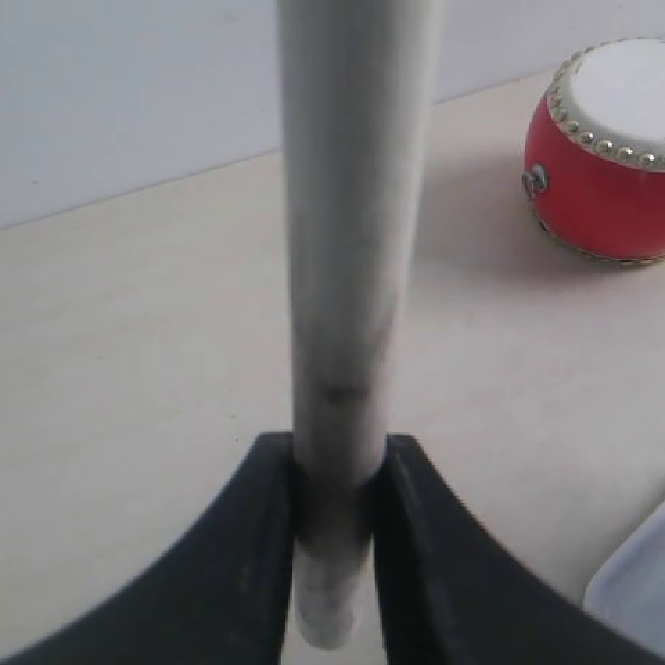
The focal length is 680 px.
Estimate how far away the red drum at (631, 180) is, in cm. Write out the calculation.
Actual span: about 14.4 cm
Edge pixels: (615, 259), (661, 41)
Apparent span = sqrt((661 - 615)^2 + (259 - 41)^2) = 223 px
Distance = focal length * actual span / apparent span = 680 * 14.4 / 223 = 43.9 cm
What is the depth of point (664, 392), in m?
0.424
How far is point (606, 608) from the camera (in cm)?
35.2
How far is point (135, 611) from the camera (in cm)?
6.6
